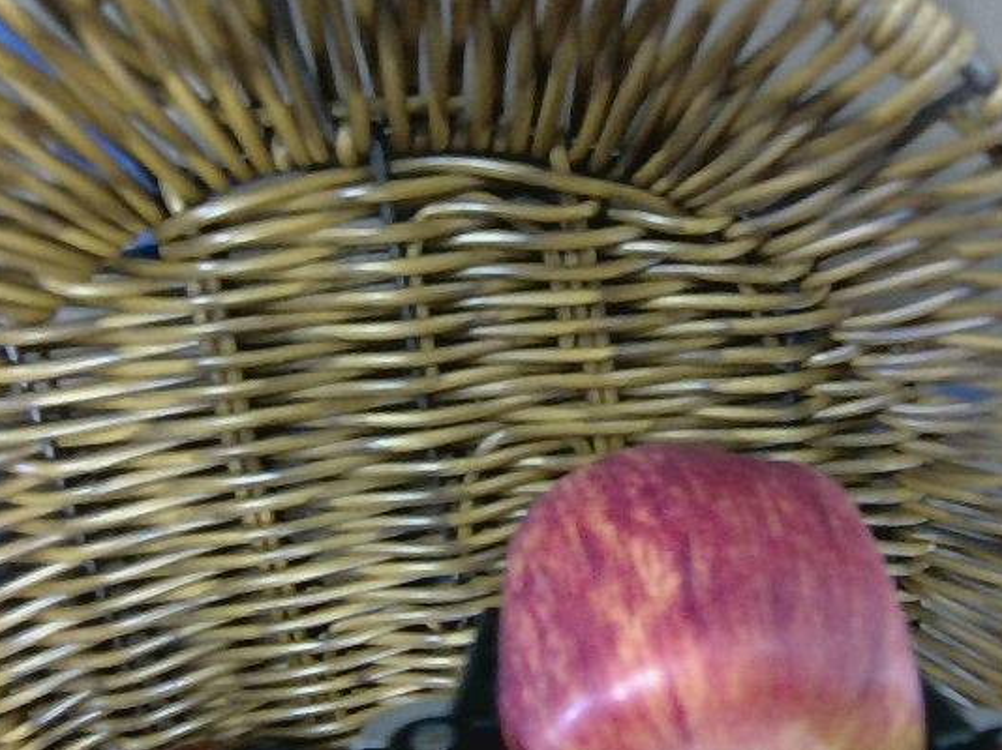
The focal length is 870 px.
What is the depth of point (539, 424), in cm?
15.6
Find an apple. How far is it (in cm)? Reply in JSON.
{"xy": [708, 662], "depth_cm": 10.4}
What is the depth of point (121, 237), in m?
0.133
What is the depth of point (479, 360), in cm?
15.1
